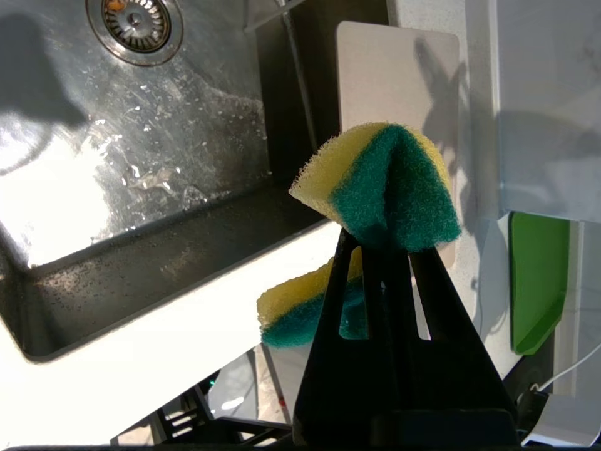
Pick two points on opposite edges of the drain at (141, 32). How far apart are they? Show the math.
True size ~ 10.6 cm
Edge pixels: (95, 32), (181, 32)
Size in the image = 181 - 95 = 86 px
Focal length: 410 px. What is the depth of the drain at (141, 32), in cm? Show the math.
Distance = focal length * true size / size in the image = 410 * 10.6 / 86 = 50.5 cm
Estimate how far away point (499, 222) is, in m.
0.799
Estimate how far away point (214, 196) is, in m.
0.627
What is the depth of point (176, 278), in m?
0.443
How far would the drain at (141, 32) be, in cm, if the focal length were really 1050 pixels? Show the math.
Distance = focal length * true size / size in the image = 1050 * 10.6 / 86 = 129.4 cm
